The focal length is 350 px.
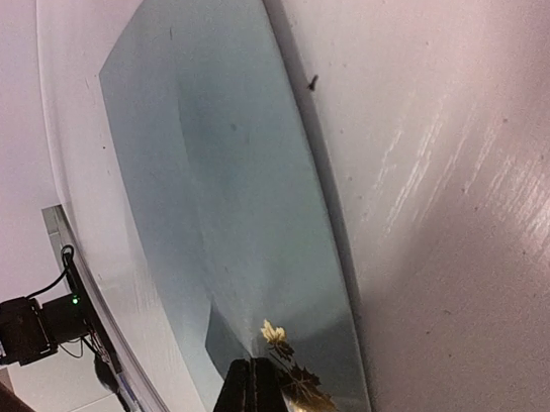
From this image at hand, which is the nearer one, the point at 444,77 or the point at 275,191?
the point at 444,77

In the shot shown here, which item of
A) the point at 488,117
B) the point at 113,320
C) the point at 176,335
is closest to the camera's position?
the point at 488,117

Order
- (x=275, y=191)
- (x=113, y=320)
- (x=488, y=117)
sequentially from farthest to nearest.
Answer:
1. (x=113, y=320)
2. (x=275, y=191)
3. (x=488, y=117)

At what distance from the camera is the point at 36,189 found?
0.476 metres

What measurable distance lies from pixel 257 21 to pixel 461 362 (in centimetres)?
6.8

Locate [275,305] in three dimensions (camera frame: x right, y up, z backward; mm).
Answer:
(0, -24, -82)

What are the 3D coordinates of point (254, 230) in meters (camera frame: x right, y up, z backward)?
(-0.005, -0.006, -0.081)

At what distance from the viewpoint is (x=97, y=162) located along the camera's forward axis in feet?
0.620

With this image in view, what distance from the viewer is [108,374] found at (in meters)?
0.611

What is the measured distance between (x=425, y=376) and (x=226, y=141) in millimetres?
63

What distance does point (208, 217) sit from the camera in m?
0.097

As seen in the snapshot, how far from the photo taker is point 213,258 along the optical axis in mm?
101

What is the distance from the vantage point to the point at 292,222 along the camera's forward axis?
69mm

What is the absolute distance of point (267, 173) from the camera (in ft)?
0.231

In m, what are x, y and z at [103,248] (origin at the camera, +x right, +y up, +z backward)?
(-0.136, -0.035, -0.252)

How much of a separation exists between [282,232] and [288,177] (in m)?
0.013

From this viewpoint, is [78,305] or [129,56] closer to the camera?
[129,56]

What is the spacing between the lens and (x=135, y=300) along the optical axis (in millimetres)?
208

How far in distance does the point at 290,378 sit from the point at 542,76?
8.9 cm

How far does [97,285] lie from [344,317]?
15.22 inches

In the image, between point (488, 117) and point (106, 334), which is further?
point (106, 334)

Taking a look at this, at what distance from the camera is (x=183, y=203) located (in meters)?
0.107

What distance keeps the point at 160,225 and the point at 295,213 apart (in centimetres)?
7.9
